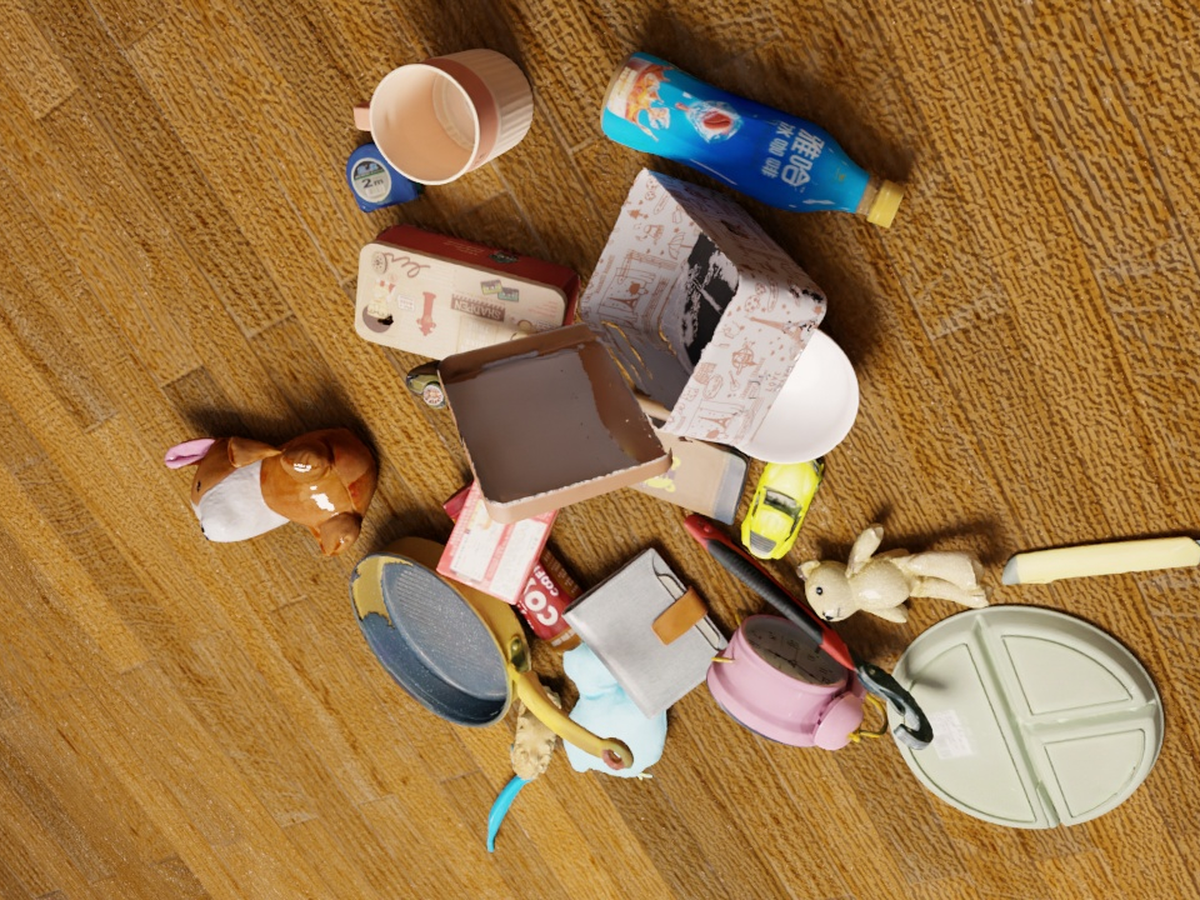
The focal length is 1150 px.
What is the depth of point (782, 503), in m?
0.934
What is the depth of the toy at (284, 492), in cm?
105.5
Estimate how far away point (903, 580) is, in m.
0.899
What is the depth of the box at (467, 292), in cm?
93.3
